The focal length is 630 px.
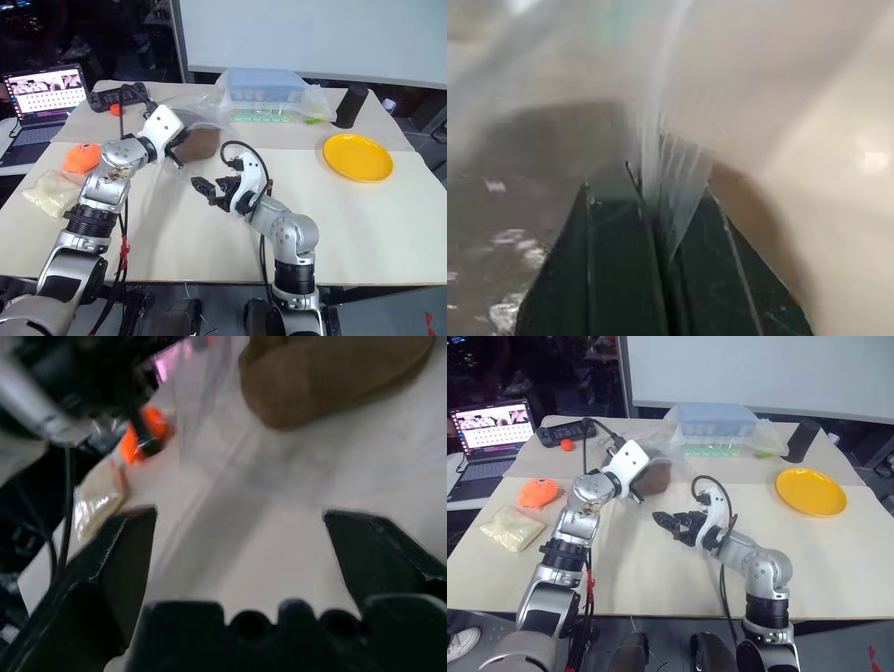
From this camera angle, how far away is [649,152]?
90 millimetres

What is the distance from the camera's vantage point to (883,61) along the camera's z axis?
0.884 ft

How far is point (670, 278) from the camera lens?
0.07 m

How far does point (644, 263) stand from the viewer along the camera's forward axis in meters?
0.07

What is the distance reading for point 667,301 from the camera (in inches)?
2.75

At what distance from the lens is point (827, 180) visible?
0.24 metres

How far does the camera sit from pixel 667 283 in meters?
0.07

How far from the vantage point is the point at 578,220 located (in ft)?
0.26

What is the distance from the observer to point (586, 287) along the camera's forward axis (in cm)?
6.8
